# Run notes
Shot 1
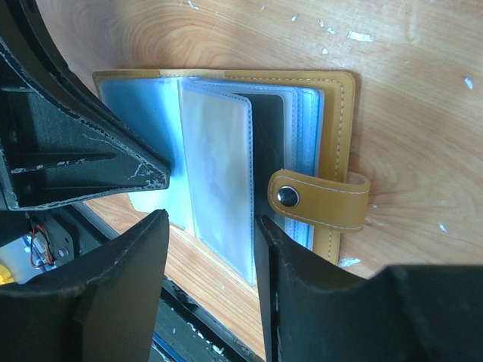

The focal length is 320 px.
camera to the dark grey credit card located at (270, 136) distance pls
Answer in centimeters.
14.1cm

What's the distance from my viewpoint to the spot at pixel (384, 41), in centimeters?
11.5cm

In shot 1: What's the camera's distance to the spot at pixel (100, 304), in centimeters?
6.8cm

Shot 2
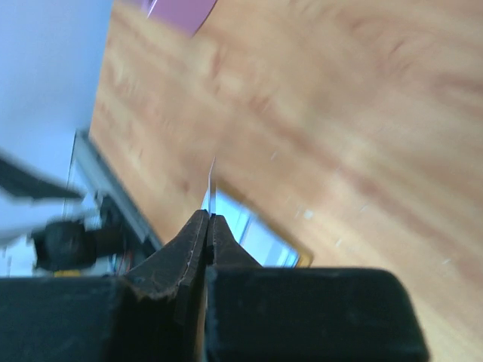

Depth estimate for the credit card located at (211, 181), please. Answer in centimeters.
41.1cm

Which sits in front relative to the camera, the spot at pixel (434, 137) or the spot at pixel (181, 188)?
The spot at pixel (434, 137)

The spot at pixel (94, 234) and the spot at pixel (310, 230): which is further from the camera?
The spot at pixel (94, 234)

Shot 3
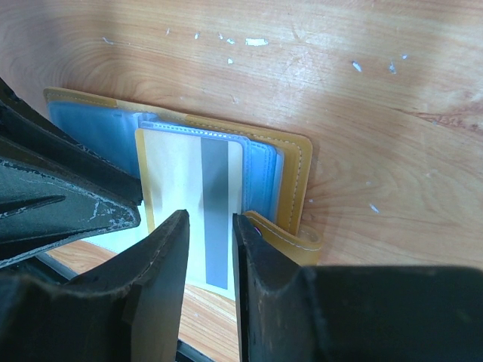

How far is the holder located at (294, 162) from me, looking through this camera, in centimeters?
13.4cm

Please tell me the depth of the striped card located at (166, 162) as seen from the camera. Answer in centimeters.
15.2cm

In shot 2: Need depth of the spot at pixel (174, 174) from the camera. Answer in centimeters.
46.7cm

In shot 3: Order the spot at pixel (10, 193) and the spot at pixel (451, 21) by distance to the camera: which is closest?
The spot at pixel (451, 21)

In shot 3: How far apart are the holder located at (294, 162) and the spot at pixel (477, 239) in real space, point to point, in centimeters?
6.9cm

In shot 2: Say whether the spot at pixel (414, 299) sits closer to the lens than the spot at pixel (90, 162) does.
Yes

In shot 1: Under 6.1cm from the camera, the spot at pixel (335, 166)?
No

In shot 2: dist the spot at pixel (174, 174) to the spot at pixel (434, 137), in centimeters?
32.9cm

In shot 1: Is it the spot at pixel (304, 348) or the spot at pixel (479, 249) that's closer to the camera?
The spot at pixel (304, 348)

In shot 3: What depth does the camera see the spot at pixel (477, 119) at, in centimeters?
10.3cm

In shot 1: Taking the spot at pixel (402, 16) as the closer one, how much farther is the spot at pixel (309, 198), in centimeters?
2.3cm

